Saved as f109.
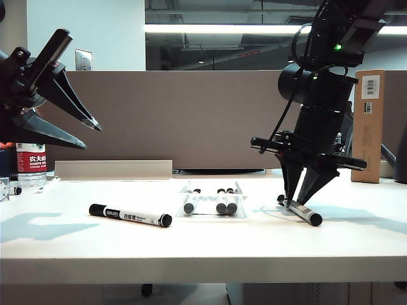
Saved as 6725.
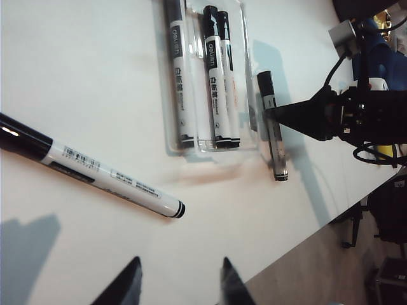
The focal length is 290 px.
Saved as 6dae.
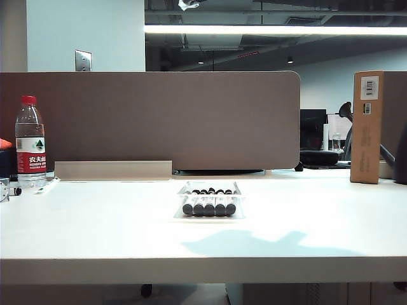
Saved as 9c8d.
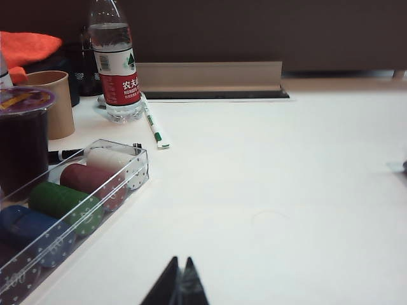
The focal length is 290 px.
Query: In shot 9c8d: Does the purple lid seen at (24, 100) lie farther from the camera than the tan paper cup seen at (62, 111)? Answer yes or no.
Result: no
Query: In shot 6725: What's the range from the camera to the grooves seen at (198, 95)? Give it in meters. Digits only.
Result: 0.261
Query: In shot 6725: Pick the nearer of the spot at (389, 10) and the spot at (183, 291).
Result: spot at (183, 291)
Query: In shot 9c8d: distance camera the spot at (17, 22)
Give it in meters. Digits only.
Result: 0.655
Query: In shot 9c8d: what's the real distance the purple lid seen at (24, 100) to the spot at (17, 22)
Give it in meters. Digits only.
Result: 0.489
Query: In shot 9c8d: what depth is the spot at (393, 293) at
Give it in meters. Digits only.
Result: 0.239
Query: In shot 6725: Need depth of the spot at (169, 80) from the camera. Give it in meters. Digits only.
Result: 0.257
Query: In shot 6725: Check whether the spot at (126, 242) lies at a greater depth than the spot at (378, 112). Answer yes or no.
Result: no
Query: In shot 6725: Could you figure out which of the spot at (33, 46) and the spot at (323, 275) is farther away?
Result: spot at (323, 275)
